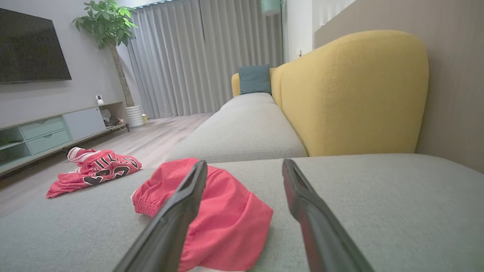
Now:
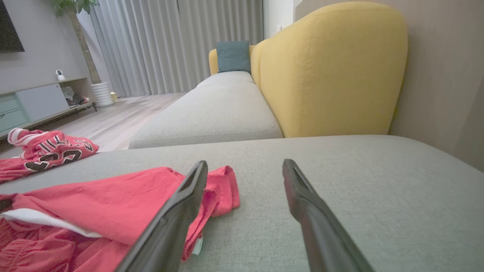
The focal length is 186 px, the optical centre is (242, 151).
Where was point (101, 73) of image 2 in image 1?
[134, 97]
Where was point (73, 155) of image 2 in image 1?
[122, 171]
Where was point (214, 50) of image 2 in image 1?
[236, 74]
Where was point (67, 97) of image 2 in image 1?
[104, 119]
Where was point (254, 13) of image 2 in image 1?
[274, 38]
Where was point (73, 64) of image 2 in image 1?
[111, 89]
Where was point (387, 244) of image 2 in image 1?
[415, 255]
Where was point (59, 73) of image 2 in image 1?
[98, 98]
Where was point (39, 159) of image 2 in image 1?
[95, 174]
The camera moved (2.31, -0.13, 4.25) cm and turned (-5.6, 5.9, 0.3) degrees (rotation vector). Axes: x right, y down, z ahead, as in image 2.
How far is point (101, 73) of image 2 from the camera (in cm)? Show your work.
Same point in image 1: (134, 97)
Lens distortion: small
With the camera's turn undone = (134, 97) rotated by (5.6, -5.9, -0.3) degrees = (102, 73)
Shift in x = 102 − 101 = 1 px, too small to triangulate
Depth ≈ 323.0 cm
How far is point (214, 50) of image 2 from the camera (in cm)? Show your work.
Same point in image 1: (236, 74)
Lens distortion: small
With the camera's turn undone = (236, 74) rotated by (5.6, -5.9, -0.3) degrees = (215, 51)
Shift in x = 215 − 214 = 1 px, too small to triangulate
Depth ≈ 266.7 cm
